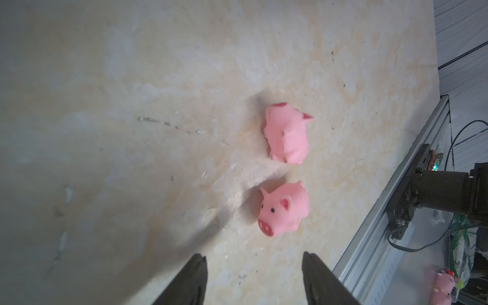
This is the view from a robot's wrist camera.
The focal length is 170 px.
- jaw tip to the pink pig located at (285, 207) distance (cm): 4
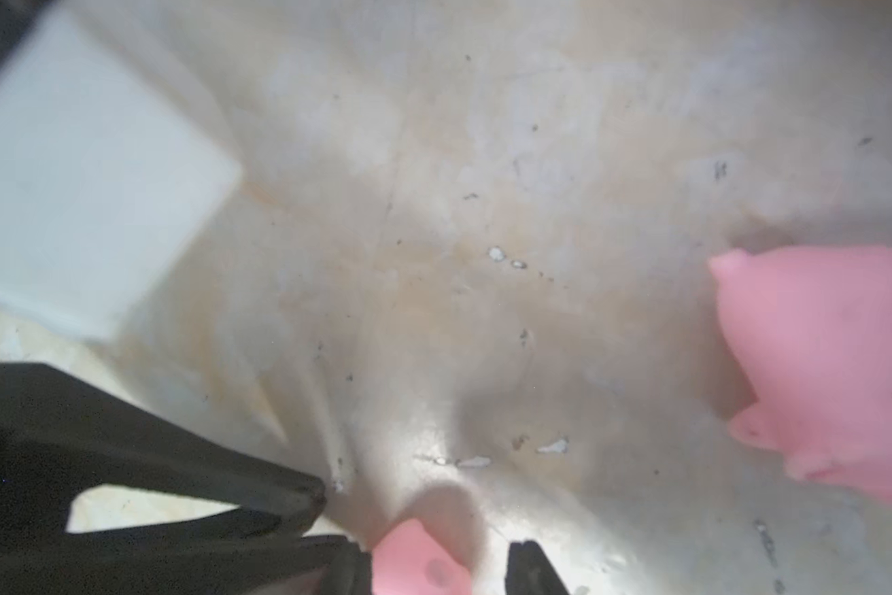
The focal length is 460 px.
- jaw tip to the pink pig located at (869, 406) distance (cm): 8
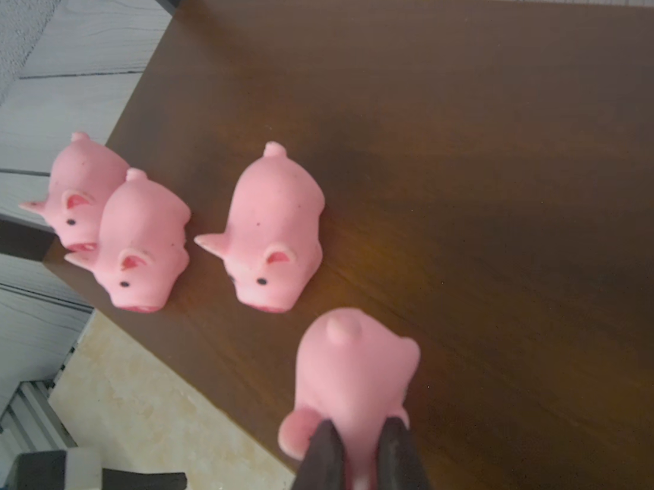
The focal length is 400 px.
- jaw tip to the pink pig located at (138, 262) distance (cm): 10
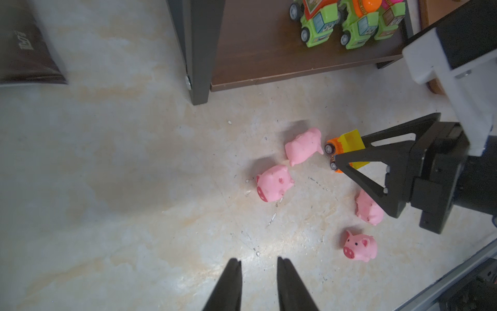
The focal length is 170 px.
- jaw tip to the pig located at (301, 148) distance (cm): 13
